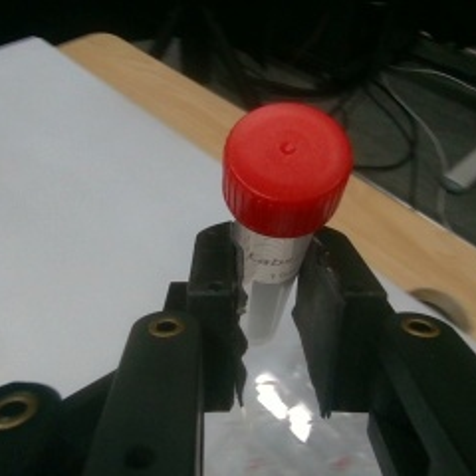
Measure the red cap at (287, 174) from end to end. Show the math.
Real span ~ 1.9 cm
Edge pixels: (287, 104), (287, 237)
Apparent span = 237 - 104 = 133 px
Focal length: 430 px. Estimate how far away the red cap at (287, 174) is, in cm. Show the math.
Distance from the camera = focal length * real span / apparent span = 430 * 1.9 / 133 = 6.1 cm
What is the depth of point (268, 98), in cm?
154.7
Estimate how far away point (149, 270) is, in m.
0.31
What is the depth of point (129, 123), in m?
0.43
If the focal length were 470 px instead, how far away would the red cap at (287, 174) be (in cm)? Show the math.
Distance from the camera = focal length * real span / apparent span = 470 * 1.9 / 133 = 6.7 cm
